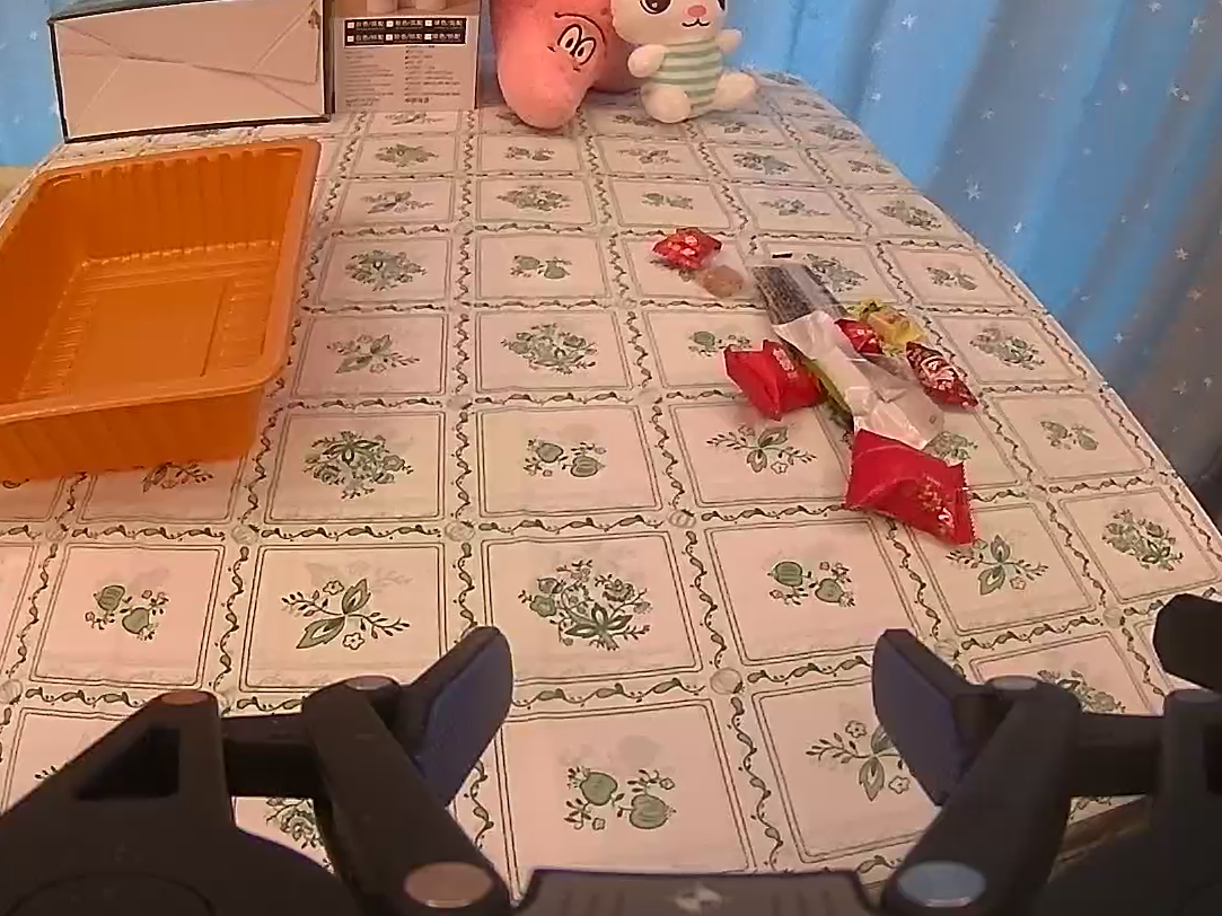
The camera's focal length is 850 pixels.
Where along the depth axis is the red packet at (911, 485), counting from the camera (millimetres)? 395 mm, roughly.
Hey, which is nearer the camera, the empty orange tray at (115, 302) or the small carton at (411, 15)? Going with the empty orange tray.
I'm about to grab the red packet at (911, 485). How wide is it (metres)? Around 0.036 m, I'd say.
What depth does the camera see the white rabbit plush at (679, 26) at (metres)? I'd estimate 0.693 m.
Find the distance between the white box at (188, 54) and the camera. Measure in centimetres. 59.1 cm from the camera.
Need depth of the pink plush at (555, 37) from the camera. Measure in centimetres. 69.7 cm.
